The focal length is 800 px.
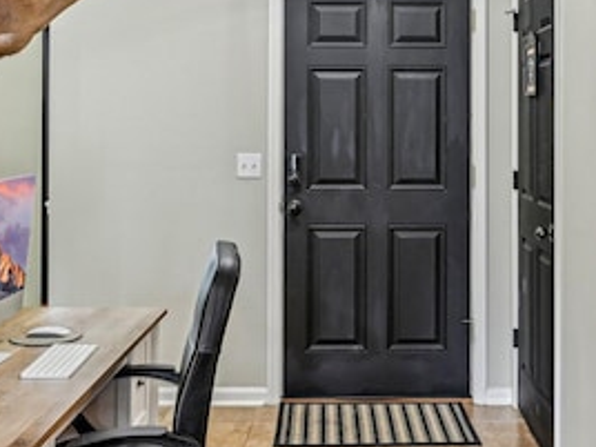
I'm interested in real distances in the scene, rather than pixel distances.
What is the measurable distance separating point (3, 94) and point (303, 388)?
2067 millimetres

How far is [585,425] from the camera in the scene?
8.34 feet

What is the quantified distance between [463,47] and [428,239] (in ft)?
3.13

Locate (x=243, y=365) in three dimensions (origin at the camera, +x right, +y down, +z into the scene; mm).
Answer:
(-252, 679, 4042)

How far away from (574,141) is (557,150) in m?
0.24

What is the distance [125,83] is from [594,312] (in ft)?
8.15

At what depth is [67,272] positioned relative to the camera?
4009 mm

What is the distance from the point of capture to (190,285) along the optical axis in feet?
13.0

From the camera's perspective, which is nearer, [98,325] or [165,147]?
[98,325]

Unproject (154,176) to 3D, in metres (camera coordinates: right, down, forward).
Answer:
(-0.68, -0.24, 3.93)

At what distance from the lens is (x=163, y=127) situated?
391 cm

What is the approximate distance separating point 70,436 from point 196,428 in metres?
0.48

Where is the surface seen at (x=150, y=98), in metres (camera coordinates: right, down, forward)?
(-0.71, -0.61, 3.90)

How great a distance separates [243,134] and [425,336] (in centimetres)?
133

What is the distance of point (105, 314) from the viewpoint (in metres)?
2.69

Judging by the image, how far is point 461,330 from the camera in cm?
395

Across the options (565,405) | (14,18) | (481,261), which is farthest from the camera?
(481,261)

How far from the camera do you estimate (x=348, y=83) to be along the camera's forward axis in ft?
12.5

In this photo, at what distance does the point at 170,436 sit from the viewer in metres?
2.01

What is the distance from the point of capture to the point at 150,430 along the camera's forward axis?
2.16 meters

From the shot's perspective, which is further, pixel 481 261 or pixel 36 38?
pixel 481 261

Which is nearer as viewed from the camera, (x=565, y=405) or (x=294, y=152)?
(x=565, y=405)

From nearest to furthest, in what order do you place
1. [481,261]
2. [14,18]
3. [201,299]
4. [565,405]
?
[201,299] → [14,18] → [565,405] → [481,261]
